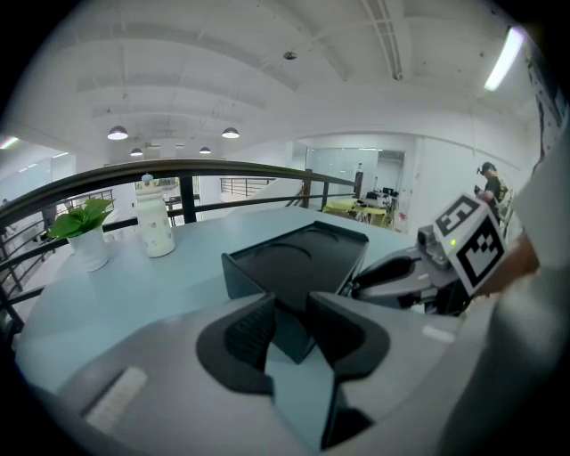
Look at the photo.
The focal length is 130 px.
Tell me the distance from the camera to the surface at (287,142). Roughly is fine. 13 feet
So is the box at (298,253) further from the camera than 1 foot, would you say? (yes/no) No
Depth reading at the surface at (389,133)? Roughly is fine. 7 feet
